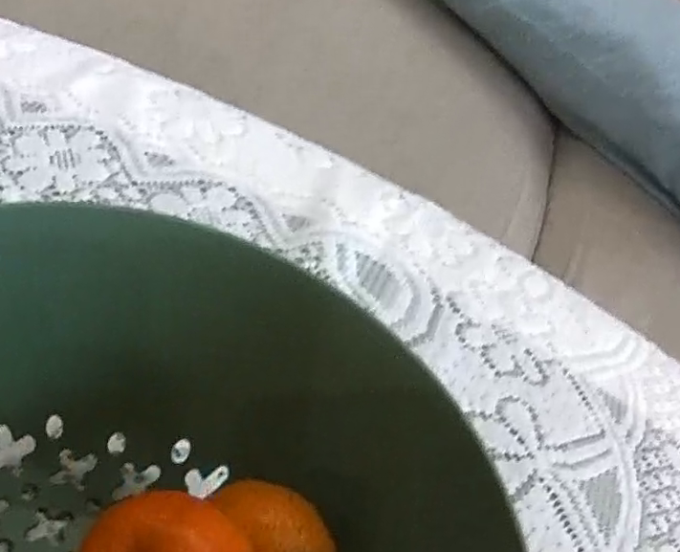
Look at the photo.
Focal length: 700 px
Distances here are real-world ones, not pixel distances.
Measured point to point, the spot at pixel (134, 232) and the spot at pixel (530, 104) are 19.0 inches apart.
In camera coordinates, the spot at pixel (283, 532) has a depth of 6.9 inches.
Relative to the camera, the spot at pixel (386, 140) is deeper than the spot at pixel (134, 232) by 10.8 inches.
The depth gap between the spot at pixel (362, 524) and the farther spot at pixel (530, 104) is 15.8 inches.
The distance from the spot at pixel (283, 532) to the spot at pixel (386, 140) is 12.8 inches.
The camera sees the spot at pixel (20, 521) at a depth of 7.6 inches.
